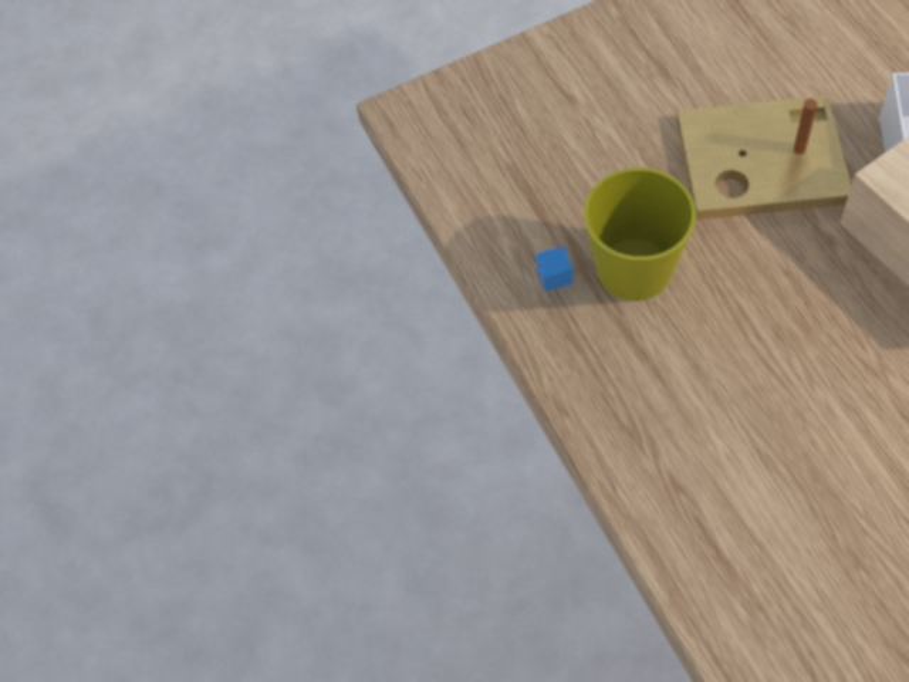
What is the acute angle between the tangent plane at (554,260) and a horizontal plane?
0°.
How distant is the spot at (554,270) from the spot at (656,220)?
3.5 inches.
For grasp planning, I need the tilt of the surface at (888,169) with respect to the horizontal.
0°.
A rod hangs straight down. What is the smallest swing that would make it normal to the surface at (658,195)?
81°.
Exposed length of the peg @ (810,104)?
2.3 inches.
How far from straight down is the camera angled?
29°.
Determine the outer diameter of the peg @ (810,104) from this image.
0.4 inches.
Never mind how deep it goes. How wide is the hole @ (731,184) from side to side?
1.1 inches.
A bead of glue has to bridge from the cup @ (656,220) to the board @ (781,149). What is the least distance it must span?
1.4 inches.
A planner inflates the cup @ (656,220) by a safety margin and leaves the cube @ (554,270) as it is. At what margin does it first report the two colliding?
0.7 inches.
